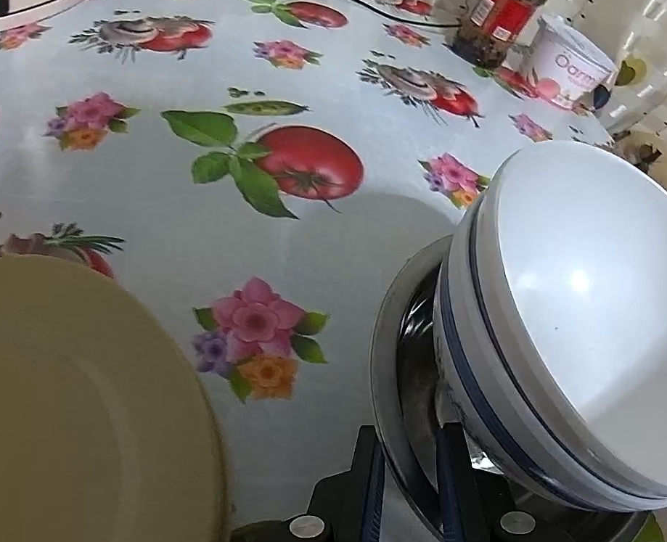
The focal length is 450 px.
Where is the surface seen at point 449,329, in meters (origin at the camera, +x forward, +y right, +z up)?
(0.104, 0.028, -0.014)

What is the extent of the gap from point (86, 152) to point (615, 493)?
0.275 metres

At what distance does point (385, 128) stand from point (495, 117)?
0.142 metres

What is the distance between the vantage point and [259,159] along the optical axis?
25.0cm

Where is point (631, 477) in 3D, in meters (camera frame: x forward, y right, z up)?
(0.074, 0.065, -0.045)

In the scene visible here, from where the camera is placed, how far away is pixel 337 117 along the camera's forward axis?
0.297 metres

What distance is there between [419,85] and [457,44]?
0.139 meters

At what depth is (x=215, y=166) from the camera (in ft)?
0.775

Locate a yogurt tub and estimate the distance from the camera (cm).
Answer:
(573,64), 41.9 cm

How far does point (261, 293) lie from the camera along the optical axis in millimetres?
198

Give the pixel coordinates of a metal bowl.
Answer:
(402, 361)

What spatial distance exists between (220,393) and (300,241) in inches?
3.46

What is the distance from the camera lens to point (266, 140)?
26.1cm

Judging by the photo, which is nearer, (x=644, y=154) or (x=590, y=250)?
(x=590, y=250)

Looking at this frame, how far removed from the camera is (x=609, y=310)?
0.133 metres

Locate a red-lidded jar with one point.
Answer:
(504, 13)

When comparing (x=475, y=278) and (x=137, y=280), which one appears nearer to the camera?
(x=475, y=278)

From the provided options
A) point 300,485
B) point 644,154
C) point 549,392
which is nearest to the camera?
point 549,392

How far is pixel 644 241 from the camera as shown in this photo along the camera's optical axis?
0.131m

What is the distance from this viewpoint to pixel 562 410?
0.256 feet
